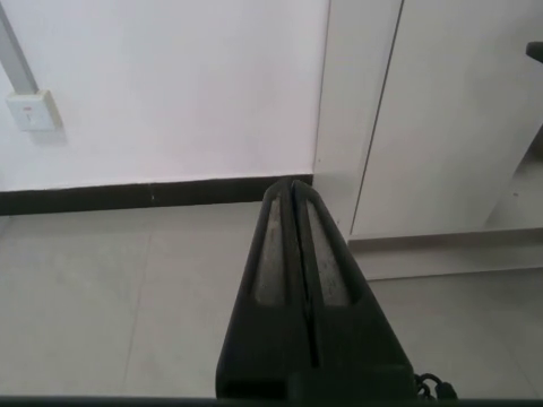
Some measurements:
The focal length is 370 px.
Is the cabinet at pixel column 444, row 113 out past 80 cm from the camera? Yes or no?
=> no
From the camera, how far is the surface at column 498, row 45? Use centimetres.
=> 38.2
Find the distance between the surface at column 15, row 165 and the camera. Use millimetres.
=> 646
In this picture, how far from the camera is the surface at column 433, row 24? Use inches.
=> 14.1
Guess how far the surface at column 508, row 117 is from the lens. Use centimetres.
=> 44.4
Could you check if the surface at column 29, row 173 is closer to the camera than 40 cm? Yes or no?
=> no
